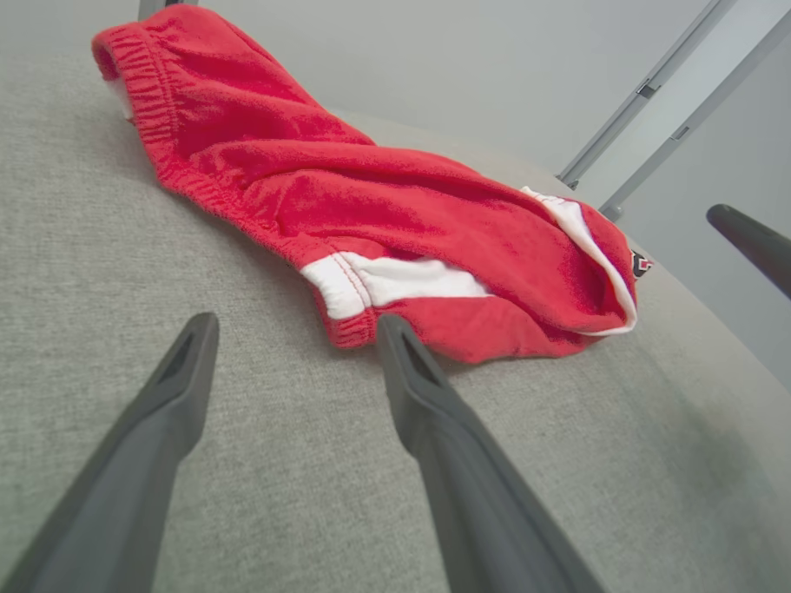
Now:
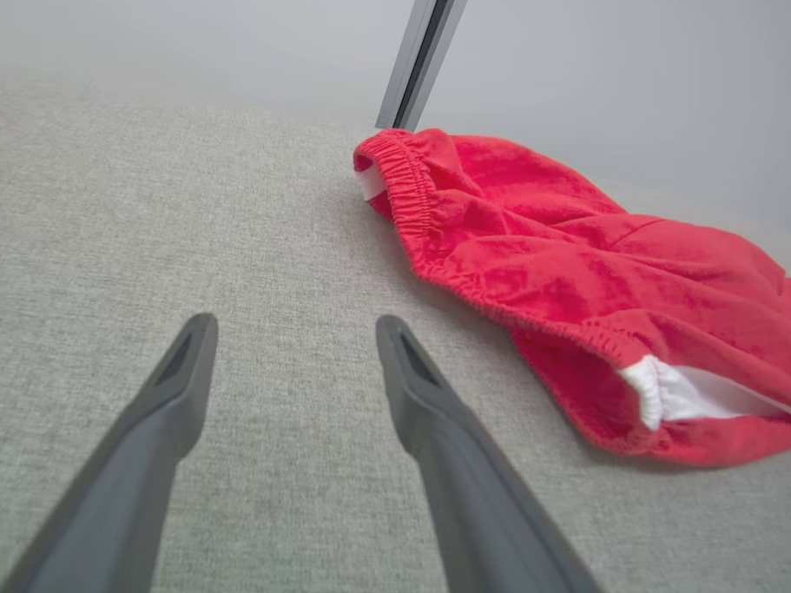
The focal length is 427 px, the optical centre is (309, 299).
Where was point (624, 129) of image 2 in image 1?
[403, 69]
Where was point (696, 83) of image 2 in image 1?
[464, 22]
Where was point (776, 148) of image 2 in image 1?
[532, 89]
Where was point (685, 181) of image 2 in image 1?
[460, 121]
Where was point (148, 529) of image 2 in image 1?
on the gripper
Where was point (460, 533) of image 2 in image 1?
on the gripper
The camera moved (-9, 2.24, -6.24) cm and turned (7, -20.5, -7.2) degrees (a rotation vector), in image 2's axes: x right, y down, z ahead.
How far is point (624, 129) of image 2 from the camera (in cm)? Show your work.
Same point in image 1: (403, 69)
Lens distortion: too large to triangulate
Depth by eye ~ 70.2 cm
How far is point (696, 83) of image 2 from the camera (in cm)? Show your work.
Same point in image 1: (464, 22)
Lens distortion: too large to triangulate
Depth by eye ~ 65.2 cm
